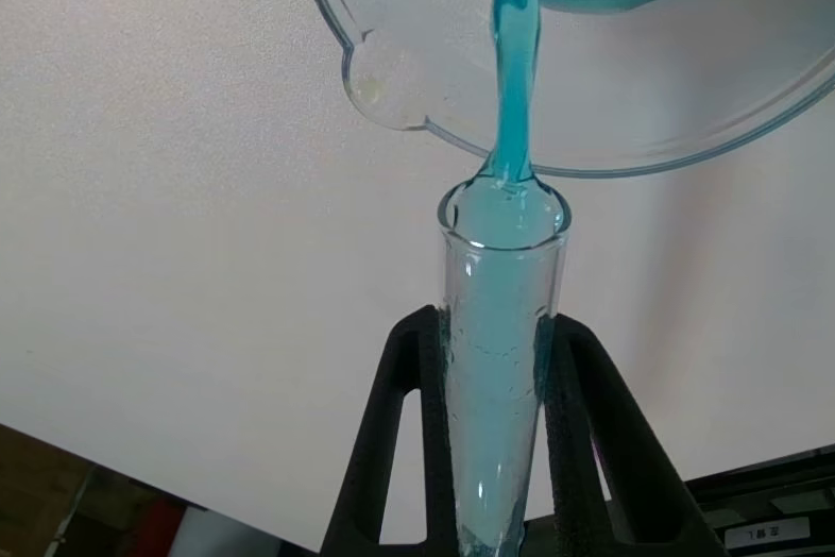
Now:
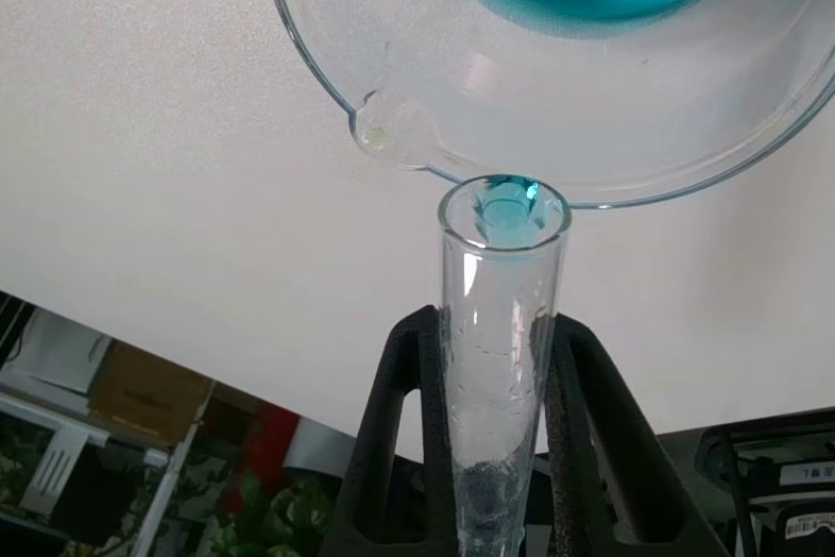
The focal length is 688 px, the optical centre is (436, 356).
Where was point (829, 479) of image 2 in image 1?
[776, 539]
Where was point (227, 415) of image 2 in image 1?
[92, 532]
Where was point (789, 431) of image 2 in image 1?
[733, 489]
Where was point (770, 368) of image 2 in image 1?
[726, 414]
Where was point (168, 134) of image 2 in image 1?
[82, 141]
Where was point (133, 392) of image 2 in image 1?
out of view
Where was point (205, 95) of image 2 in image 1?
[135, 89]
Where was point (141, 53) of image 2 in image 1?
[62, 35]
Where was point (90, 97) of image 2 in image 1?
out of view
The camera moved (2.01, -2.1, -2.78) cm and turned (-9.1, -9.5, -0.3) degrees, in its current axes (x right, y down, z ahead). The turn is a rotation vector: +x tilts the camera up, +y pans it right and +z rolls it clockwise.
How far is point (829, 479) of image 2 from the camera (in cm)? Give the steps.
Same point in image 1: (776, 539)
Lens distortion: small
With the camera's turn undone = (776, 539) rotated by (9.1, 9.5, 0.3) degrees = (918, 440)
Shift in x = 918 − 829 = 89 px
Pixels from centre = 918 − 436 = 482 px
Depth = (focal length × move right − pixels from centre × move ahead) ÷ shift = (688 × 2.01 − 482 × (-2.78)) ÷ 89 = (1382.88 − (-1339.96)) ÷ 89 = 2722.84 ÷ 89 = 30.6 cm
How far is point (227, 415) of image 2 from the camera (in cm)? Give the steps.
Same point in image 1: (92, 532)
Lens distortion: small
With the camera's turn undone = (92, 532) rotated by (9.1, 9.5, 0.3) degrees = (231, 410)
Shift in y = 410 − 415 = -5 px, too small to triangulate
Estimated depth ≈ 351.1 cm
